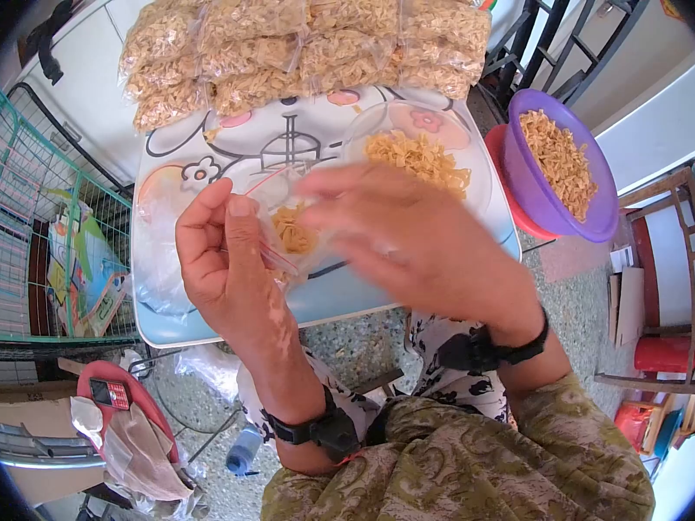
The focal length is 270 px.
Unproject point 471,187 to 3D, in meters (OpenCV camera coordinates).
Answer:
(0.147, -0.087, 0.285)

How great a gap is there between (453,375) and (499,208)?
285mm

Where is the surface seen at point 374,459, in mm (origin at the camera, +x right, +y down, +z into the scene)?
(26, 210, 224)

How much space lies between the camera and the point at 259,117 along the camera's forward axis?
0.353 m

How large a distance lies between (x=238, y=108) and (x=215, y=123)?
44 millimetres

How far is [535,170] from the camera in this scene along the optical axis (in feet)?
1.153

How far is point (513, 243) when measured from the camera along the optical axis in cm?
36.7

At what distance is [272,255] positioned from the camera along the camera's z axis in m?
0.191

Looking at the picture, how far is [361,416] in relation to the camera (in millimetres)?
374

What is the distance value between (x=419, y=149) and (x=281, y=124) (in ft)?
0.673

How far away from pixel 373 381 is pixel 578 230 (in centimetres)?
72.0

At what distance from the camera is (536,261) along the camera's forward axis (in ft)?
3.159

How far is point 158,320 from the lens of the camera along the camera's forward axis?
0.285m

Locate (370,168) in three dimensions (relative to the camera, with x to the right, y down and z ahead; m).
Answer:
(0.012, -0.051, 0.143)

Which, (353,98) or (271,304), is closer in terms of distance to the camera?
(271,304)

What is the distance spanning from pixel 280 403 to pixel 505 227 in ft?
1.293

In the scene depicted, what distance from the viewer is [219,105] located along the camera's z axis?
1.042 ft

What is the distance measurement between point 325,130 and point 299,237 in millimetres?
206

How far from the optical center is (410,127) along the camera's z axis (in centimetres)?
37.8
